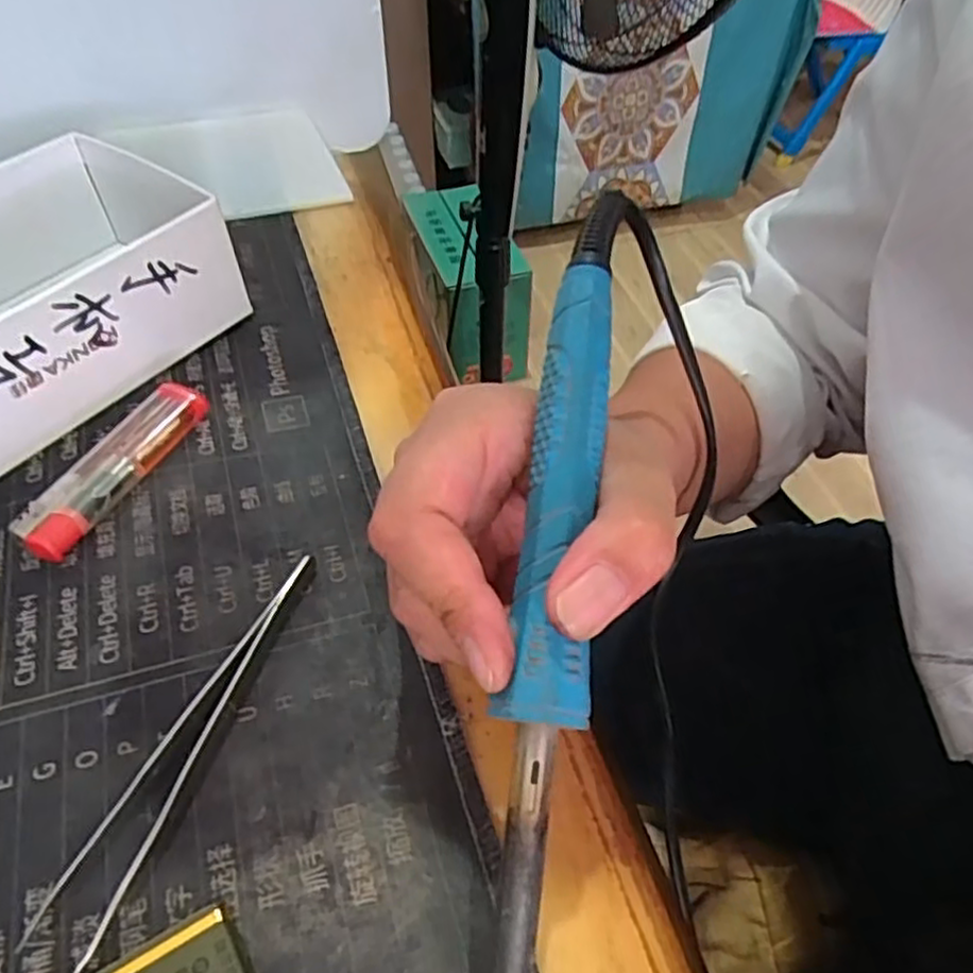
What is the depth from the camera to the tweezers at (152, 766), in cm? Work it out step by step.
Edge pixels: (309, 556), (70, 972)
Real size across the view ≈ 14.3 cm
Apparent size = √((309 - 70)² + (972 - 556)²) = 480 px
Focal length ≈ 750 px
Distance = focal length × real size / apparent size = 750 × 14.3 / 480 = 22.3 cm
